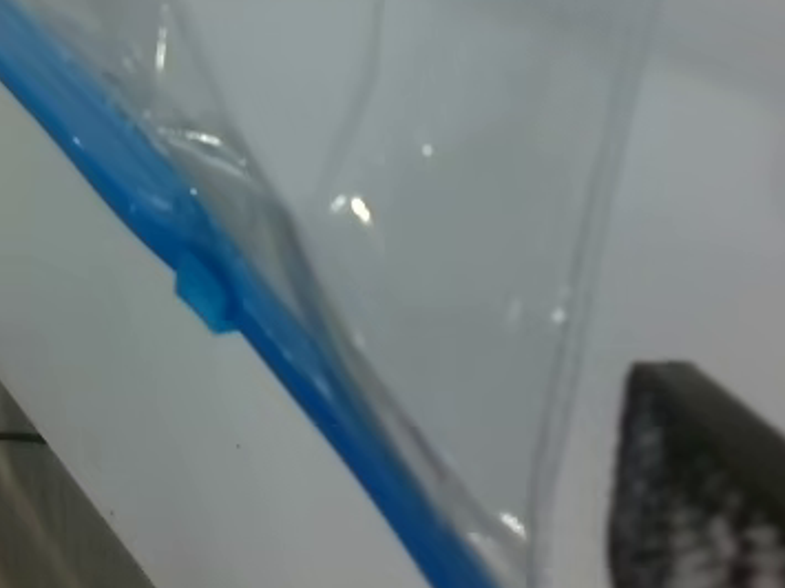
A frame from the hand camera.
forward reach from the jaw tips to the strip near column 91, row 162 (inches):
8.4
